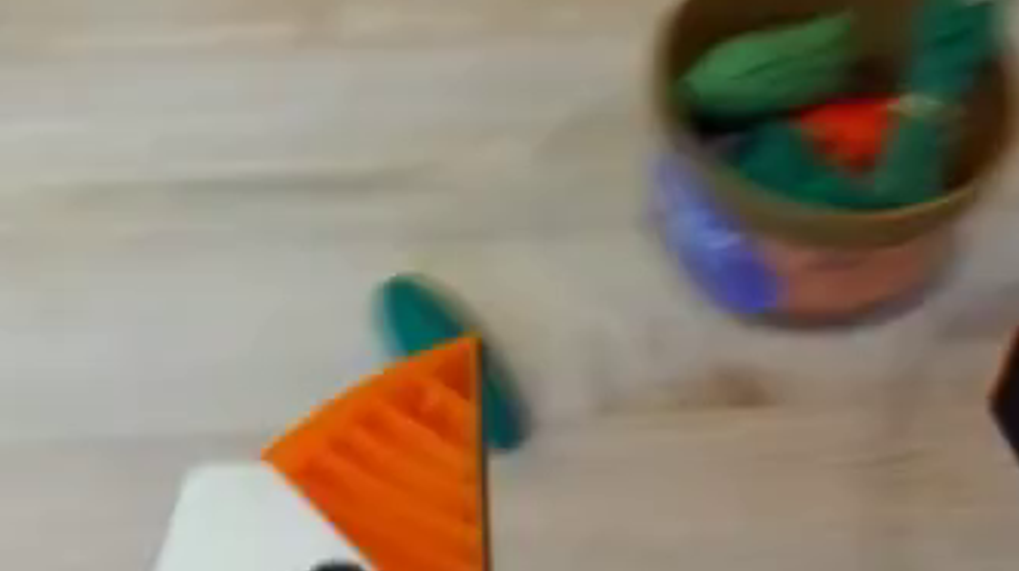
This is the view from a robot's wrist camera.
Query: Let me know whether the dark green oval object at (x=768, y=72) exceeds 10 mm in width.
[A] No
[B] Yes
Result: B
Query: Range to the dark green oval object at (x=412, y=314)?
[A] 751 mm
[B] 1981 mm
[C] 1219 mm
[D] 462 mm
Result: D
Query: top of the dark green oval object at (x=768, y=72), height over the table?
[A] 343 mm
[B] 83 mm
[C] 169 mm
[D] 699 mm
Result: B
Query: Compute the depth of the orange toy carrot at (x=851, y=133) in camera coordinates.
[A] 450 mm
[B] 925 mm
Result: A
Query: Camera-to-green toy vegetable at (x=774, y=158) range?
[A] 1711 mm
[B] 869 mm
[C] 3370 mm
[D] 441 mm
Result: D
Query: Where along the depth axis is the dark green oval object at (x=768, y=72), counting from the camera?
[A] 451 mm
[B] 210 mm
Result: A
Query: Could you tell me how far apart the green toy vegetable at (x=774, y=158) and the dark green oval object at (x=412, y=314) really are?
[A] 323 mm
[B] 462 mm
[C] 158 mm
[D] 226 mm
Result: C
